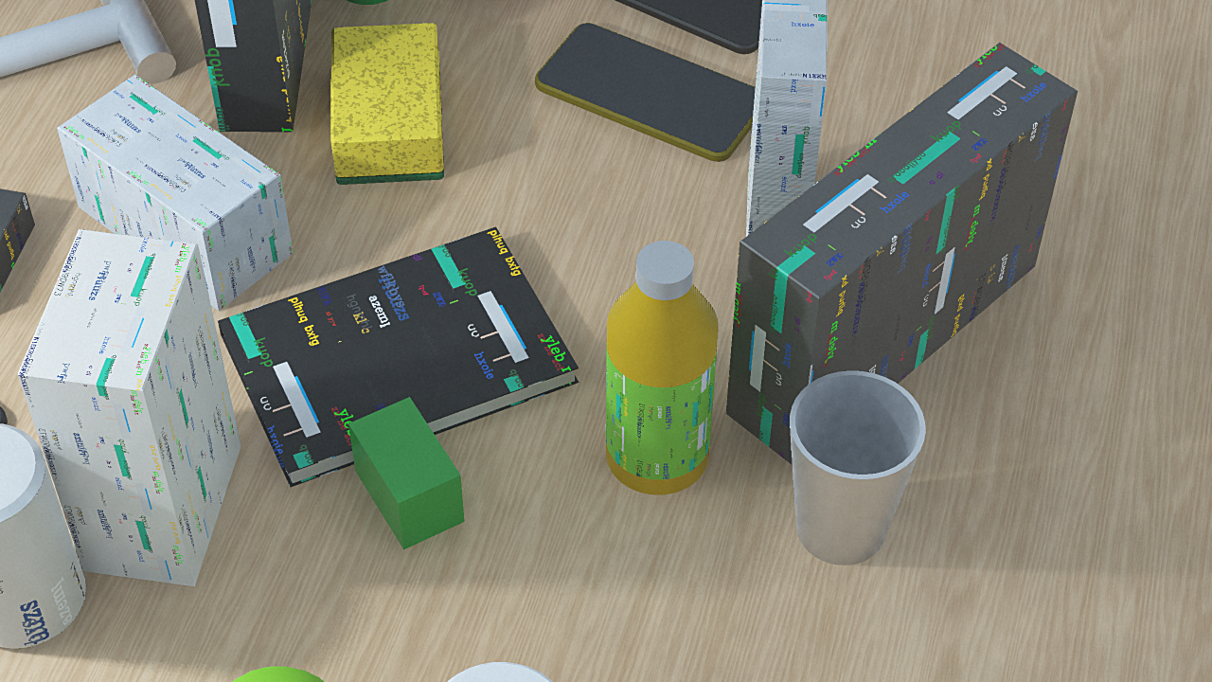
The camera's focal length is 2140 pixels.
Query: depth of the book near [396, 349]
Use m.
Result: 1.27m
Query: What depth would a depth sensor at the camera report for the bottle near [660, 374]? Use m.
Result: 1.14m
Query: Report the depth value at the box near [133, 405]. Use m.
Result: 1.06m
